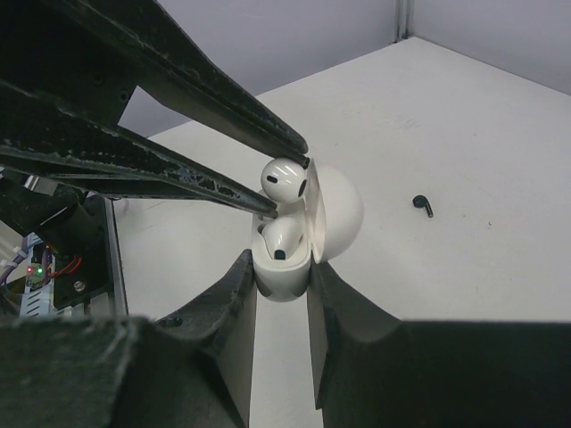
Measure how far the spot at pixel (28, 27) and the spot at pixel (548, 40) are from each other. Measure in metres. 0.714 metres
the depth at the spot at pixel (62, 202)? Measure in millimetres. 399 millimetres
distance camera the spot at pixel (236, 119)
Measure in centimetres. 10.6 centimetres
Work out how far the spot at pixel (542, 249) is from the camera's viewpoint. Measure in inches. 14.2 inches
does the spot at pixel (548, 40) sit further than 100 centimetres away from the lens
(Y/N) N
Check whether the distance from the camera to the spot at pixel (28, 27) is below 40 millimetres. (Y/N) N
